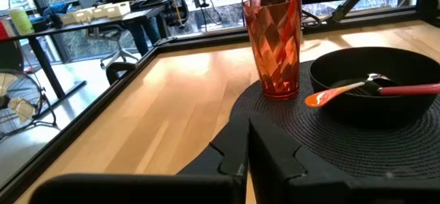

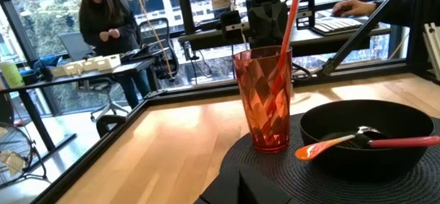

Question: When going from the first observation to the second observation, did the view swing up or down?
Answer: up

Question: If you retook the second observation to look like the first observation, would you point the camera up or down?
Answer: down

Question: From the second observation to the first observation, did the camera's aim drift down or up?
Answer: down

